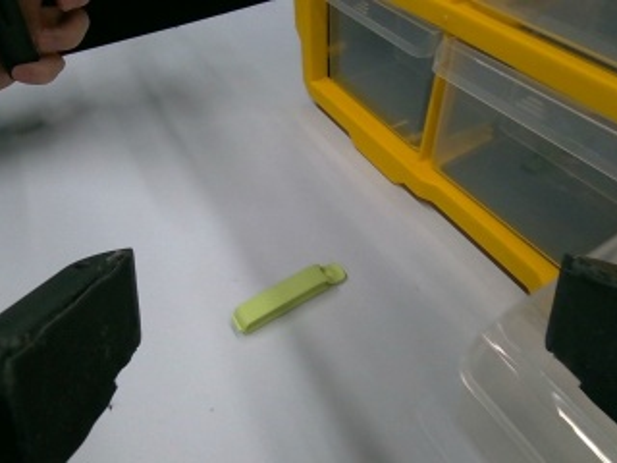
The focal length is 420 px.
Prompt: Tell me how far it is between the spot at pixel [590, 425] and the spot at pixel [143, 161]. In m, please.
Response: 0.313

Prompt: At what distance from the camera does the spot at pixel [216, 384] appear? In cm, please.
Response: 20.7

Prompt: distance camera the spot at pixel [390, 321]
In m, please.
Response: 0.225

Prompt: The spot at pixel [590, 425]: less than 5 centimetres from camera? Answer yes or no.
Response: no

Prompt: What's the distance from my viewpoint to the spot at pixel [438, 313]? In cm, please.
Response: 22.6

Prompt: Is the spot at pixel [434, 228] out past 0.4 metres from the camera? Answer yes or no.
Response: no

